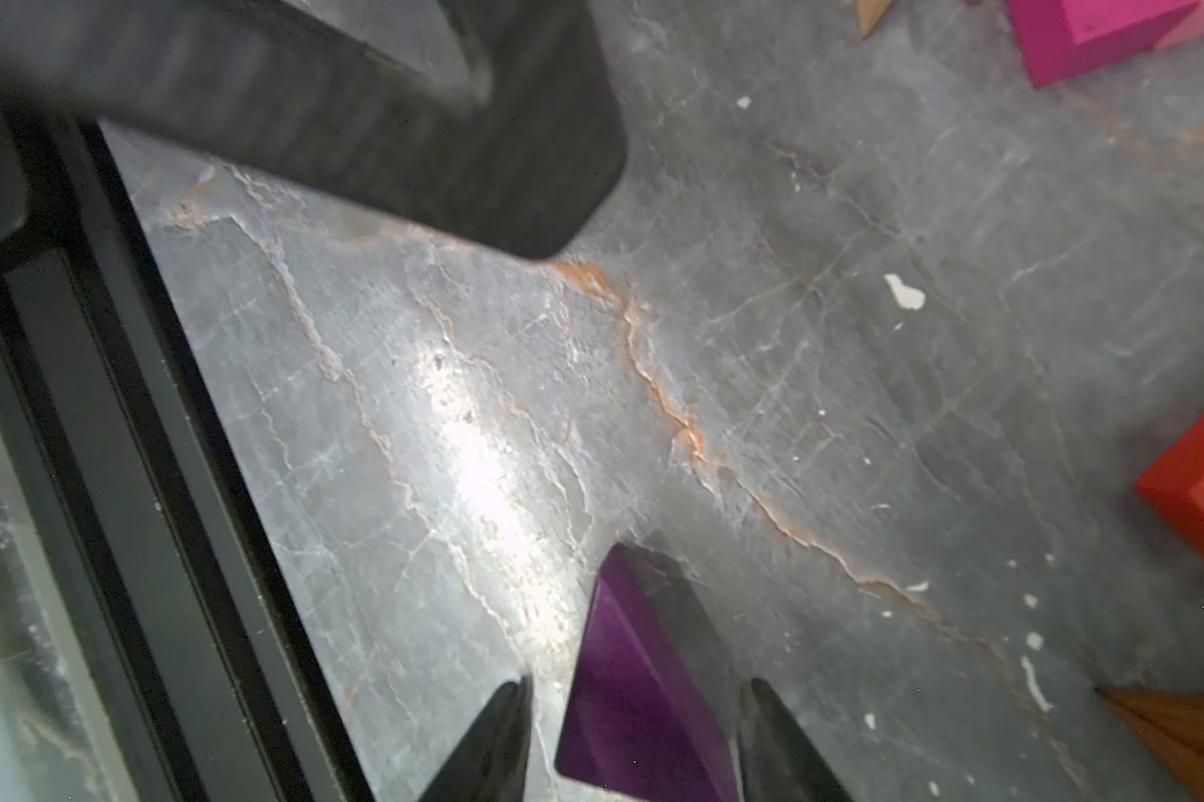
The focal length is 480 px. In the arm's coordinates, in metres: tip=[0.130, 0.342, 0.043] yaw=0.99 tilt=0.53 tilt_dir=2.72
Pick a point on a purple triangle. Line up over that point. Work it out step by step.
Purple triangle: pixel (641, 731)
Spot straight below the gripper: (638, 691)
Error right in the image ≈ 0.001 m
Error up in the image ≈ -0.007 m
Image right, in the arm's axes = (cos(yaw), sin(yaw)) = (cos(0.99), sin(0.99)) = (0.549, 0.836)
Image up, in the arm's axes = (-sin(yaw), cos(yaw)) = (-0.836, 0.549)
Move = error right × image right + error up × image up = 0.001 × (0.549, 0.836) + (-0.007) × (-0.836, 0.549) = (0.006, -0.003) m
Goal = tip + move = (0.130, 0.342) + (0.006, -0.003) = (0.136, 0.339) m
Distance to move = √(0.006² + (-0.003)²) = 0.007 m
Lined up before moving (within 0.02 m)? 0.007 < 0.02, so yes
